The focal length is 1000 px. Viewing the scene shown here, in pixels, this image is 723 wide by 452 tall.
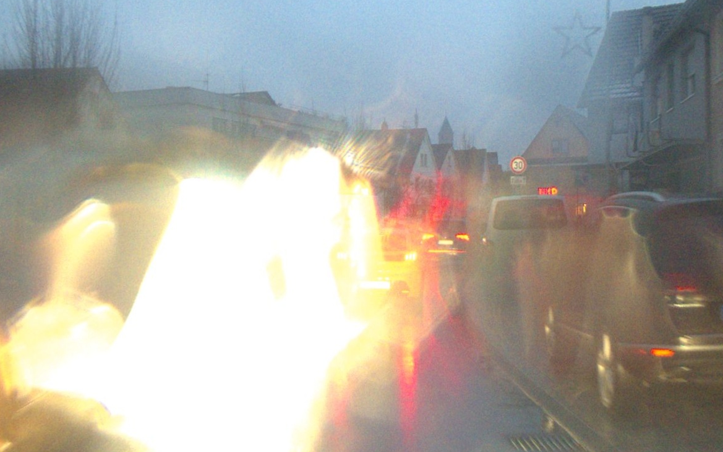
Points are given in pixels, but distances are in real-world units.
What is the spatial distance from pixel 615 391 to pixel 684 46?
23.0m

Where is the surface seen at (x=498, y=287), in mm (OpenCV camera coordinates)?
(2668, 1136, 19361)

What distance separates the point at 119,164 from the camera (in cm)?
5956

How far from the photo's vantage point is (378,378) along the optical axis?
17.5 m

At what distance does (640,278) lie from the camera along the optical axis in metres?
7.42

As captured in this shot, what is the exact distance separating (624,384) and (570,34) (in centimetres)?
1967

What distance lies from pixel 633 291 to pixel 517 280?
1198 centimetres

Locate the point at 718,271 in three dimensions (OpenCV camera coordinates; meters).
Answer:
(2.58, 0.31, 7.14)

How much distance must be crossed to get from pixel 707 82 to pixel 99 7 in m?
15.4

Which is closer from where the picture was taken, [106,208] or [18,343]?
[18,343]

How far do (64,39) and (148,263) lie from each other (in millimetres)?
17140

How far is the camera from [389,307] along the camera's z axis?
17.5 m

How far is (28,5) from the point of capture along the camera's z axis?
21.0 metres

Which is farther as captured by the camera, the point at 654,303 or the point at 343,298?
the point at 343,298

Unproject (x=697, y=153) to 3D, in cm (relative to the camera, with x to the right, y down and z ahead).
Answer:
(937, -194, 2751)

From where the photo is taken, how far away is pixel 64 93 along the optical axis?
21356mm

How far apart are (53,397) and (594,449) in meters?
3.99

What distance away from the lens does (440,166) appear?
35.8m

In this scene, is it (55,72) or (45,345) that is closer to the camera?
(45,345)

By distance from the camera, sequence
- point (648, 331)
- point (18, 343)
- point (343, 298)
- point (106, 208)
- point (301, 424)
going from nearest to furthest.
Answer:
point (18, 343)
point (648, 331)
point (301, 424)
point (343, 298)
point (106, 208)

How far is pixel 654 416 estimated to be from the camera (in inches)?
304

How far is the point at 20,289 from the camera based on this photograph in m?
7.33

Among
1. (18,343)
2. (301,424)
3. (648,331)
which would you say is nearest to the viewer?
(18,343)
